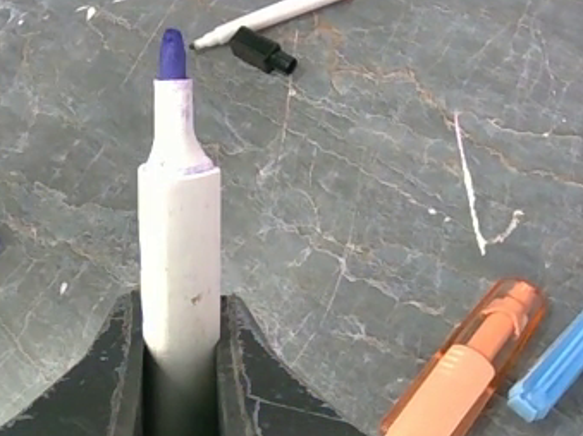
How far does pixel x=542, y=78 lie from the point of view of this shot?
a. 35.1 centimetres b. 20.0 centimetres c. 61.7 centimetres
a.

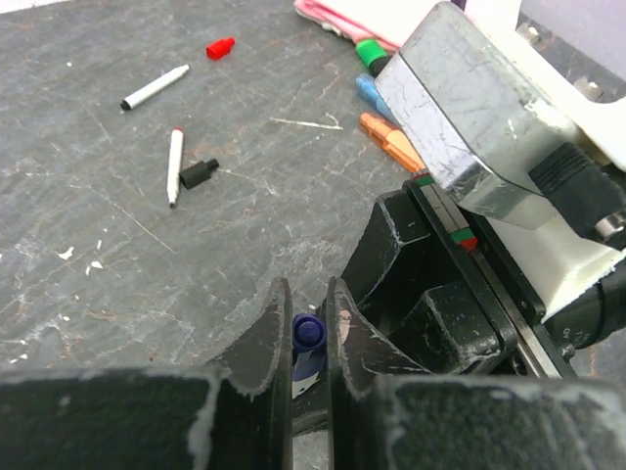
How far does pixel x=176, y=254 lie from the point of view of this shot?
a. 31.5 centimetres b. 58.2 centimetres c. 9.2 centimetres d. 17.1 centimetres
a.

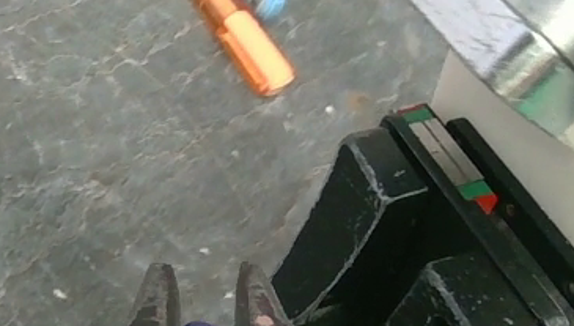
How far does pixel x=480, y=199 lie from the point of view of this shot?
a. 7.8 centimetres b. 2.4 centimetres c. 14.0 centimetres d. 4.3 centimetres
c.

